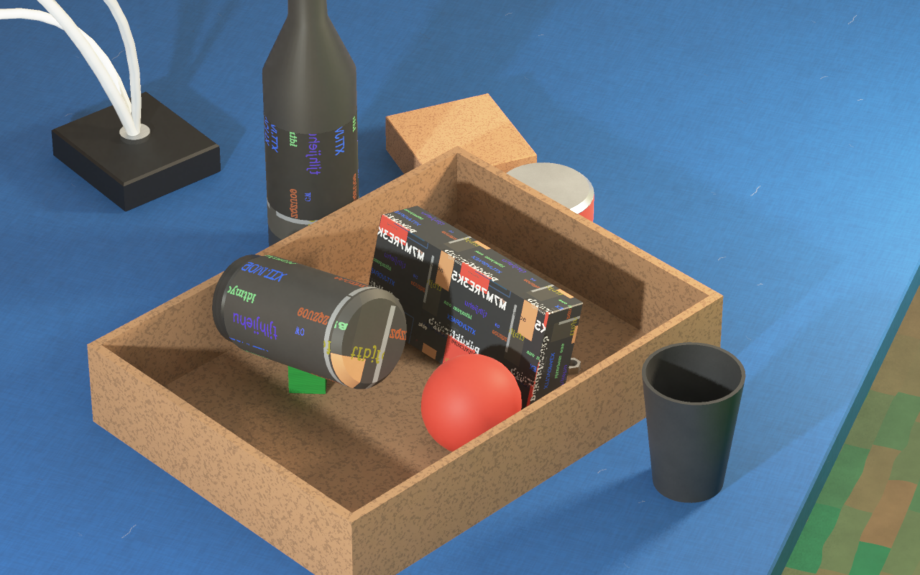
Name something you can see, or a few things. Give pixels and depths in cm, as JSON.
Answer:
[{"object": "jar", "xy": [310, 320], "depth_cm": 259.4}, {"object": "cup", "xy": [691, 417], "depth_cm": 253.3}]

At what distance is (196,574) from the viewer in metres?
2.525

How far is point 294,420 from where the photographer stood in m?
2.671

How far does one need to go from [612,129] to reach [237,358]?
0.463 m

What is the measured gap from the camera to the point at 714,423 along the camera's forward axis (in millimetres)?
2540

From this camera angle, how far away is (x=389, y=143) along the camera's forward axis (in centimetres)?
297.3

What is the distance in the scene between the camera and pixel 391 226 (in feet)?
8.934

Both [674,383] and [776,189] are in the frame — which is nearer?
[674,383]

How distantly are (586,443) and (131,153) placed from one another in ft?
1.759

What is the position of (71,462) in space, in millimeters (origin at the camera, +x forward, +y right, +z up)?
(2632, -300, -135)

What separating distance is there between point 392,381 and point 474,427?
14.3cm

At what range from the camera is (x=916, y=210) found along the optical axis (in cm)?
291.3

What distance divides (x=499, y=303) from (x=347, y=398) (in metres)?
0.146

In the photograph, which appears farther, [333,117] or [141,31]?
[141,31]

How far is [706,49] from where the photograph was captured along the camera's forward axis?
3.125 metres

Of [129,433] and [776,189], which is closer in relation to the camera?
[129,433]

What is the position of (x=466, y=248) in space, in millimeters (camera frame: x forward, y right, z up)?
(2700, 5, 31)

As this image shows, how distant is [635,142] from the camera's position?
2.998m
